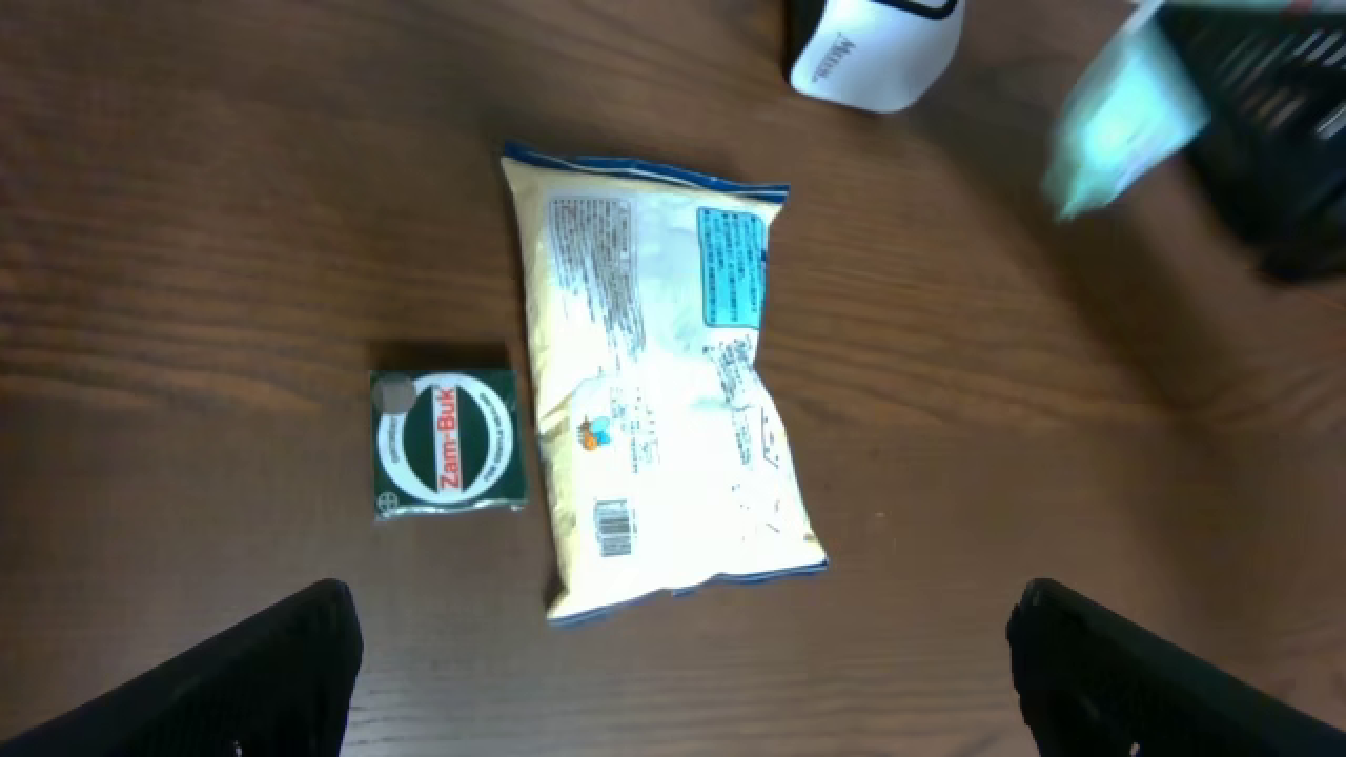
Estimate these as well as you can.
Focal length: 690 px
Q1. Estimate where the pale green crinkled plastic packet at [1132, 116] is relative to the camera in 3D, returning x, y, z in cm with axes x right, y down, z forward.
A1. (15.1, -8.7, 22.4)

